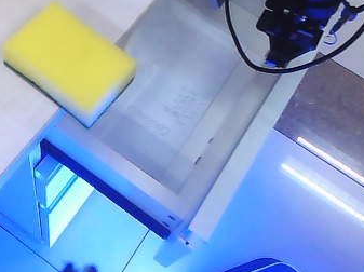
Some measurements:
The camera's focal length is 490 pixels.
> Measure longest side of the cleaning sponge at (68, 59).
Approximately 0.107 m.
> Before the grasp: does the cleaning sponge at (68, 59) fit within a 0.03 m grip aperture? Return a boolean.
False
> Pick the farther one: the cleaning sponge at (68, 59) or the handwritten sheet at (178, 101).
The handwritten sheet.
